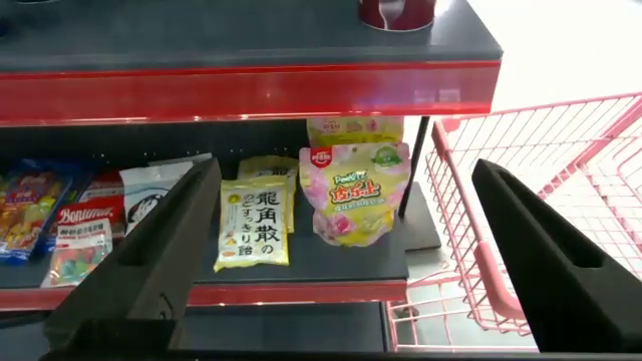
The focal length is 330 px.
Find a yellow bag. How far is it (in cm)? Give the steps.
Pixel: (253, 232)
Opposite edges: (249, 179), (251, 265)
Size in the image = sqrt((251 - 249)^2 + (265 - 179)^2) = 86 px
Actual size ≈ 17.1 cm
Depth = focal length * actual size / size in the image = 330 * 17.1 / 86 = 65.6 cm
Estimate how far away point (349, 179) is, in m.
0.52
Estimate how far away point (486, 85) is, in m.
0.26
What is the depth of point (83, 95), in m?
0.25
